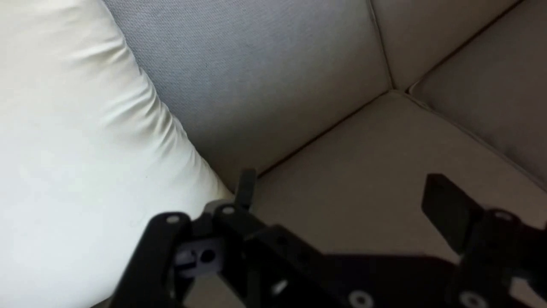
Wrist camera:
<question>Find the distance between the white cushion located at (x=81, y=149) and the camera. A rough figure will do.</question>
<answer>29 cm</answer>
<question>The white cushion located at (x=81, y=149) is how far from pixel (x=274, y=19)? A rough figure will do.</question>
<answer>25 cm</answer>
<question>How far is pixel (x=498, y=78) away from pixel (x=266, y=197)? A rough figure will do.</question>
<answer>40 cm</answer>
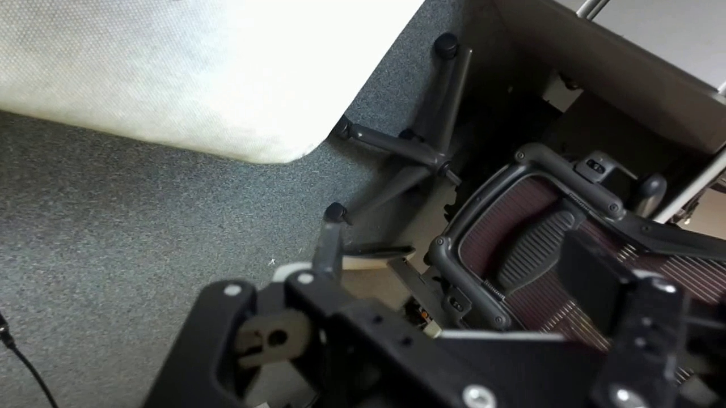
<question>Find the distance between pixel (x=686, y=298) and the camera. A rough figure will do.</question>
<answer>11 cm</answer>
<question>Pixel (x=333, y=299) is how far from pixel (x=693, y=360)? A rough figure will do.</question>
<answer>10 cm</answer>
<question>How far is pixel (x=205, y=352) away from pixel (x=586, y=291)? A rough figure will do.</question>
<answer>12 cm</answer>
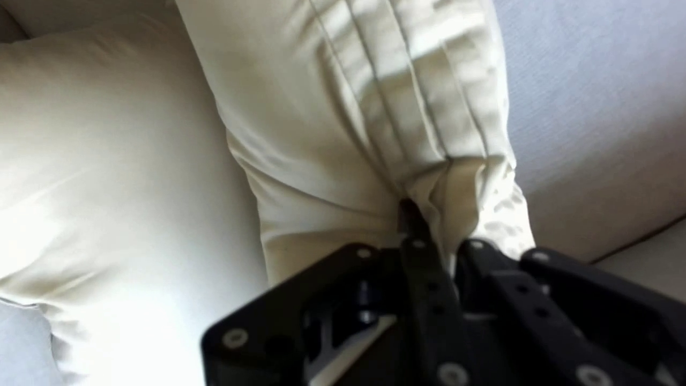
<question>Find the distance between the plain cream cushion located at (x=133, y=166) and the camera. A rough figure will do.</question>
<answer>23 cm</answer>
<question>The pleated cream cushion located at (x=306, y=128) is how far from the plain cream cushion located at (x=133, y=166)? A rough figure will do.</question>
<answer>13 cm</answer>
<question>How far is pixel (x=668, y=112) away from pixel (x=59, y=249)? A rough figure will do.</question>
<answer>46 cm</answer>
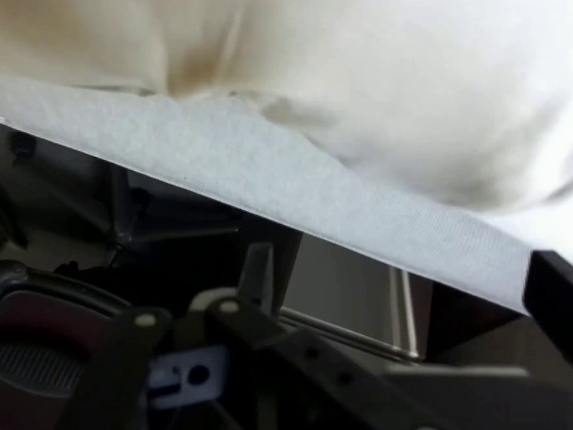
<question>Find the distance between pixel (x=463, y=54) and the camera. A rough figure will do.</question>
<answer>24 cm</answer>
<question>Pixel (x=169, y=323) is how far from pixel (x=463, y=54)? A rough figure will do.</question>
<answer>20 cm</answer>
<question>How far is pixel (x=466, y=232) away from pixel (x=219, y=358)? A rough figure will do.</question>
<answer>29 cm</answer>
